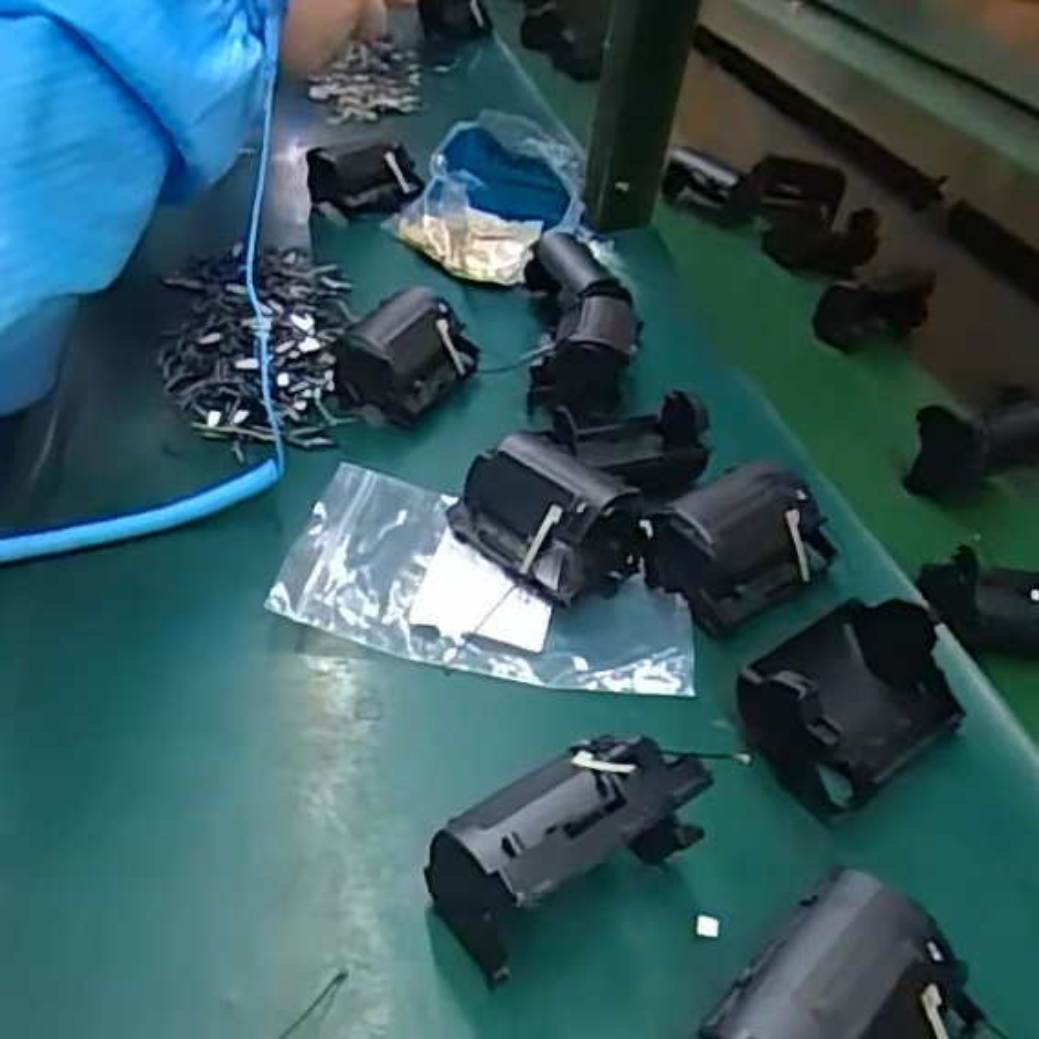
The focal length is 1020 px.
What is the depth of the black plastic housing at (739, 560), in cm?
40.4
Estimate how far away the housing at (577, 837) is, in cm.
28.3
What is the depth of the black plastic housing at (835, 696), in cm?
34.3
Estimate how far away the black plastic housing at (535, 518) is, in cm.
40.6
